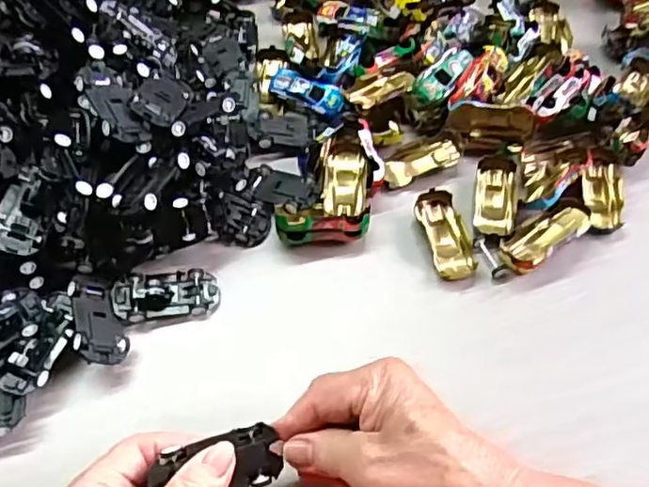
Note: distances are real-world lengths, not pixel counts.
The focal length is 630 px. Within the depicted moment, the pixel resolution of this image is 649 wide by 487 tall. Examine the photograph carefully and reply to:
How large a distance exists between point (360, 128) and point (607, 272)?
196 mm

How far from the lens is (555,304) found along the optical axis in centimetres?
40.6

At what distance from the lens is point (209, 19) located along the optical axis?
1.809ft

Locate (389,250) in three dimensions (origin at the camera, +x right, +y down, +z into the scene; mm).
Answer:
(45, 5, 437)

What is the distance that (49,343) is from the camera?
0.38 metres

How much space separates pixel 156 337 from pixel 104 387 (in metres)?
0.04

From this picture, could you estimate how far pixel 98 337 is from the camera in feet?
1.24

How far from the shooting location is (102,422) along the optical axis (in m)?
0.38

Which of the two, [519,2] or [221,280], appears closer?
[221,280]

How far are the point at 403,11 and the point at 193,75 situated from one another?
18.1 centimetres

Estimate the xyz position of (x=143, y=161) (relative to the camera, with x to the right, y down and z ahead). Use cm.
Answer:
(-11.6, -5.3, 40.2)

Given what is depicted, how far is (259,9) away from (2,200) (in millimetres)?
297

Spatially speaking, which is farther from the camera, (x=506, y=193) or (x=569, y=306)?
(x=506, y=193)

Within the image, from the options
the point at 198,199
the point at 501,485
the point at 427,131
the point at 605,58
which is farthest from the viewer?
the point at 605,58

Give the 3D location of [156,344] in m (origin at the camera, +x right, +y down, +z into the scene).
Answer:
(-0.106, 0.064, 0.398)

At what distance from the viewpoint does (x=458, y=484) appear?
10.38 inches

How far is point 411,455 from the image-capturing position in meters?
0.27

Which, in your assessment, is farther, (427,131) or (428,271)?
(427,131)

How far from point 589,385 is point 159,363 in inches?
10.44

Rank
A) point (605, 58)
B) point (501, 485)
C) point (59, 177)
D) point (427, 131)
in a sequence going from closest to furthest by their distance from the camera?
1. point (501, 485)
2. point (59, 177)
3. point (427, 131)
4. point (605, 58)

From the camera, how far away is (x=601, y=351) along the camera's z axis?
1.271 feet

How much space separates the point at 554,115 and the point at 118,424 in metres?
0.38

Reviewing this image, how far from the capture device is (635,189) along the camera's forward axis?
0.46 m
